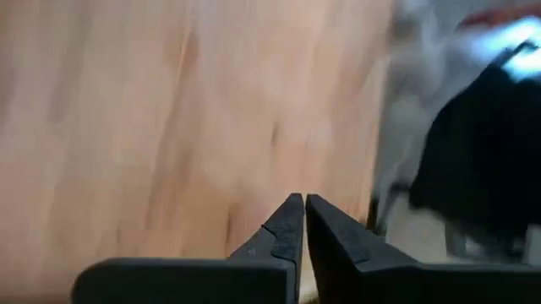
(1) What depth would a depth sensor at the camera report for point (7, 112), in metres?
Solution: About 0.244 m.
(2) Estimate depth: point (395, 194). Answer in metres.
Solution: About 0.449 m.
(3) checking depth order, point (233, 103) or point (58, 104) nearer the camera?
Solution: Point (58, 104).
(4) What depth would a depth sensor at the camera report for point (133, 141), in metres?
Solution: About 0.288 m.
(5) Please estimate how far point (58, 104) lies from point (30, 29). Answer in metres.
Solution: About 0.069 m.
(6) I'd like to know the distance between point (7, 112) and point (133, 141). Answer in metres.
Solution: About 0.105 m.
